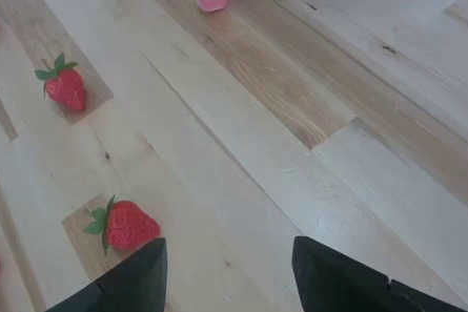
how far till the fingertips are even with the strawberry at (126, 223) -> ~104 millimetres
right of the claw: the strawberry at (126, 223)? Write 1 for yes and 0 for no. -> 0
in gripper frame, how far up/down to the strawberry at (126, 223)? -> down 41 millimetres
